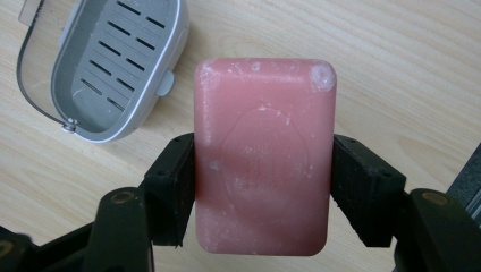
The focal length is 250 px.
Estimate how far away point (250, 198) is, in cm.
8.9
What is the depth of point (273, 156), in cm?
8.7
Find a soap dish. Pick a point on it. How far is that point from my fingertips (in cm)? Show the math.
Where the fingertips would meet: at (259, 150), depth: about 11.2 cm
Soap dish: at (116, 62), depth: about 18.3 cm
Ahead = object depth - fingertip depth = 18.3 - 11.2 = 7.1 cm
Right of the fingertips: about -10.1 cm
Down from the fingertips: about -6.1 cm
Straight-line distance = sqrt(ahead^2 + right^2 + down^2) = sqrt(7.1^2 + (-10.1)^2 + (-6.1)^2) = 13.8 cm
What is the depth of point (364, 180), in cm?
7.3
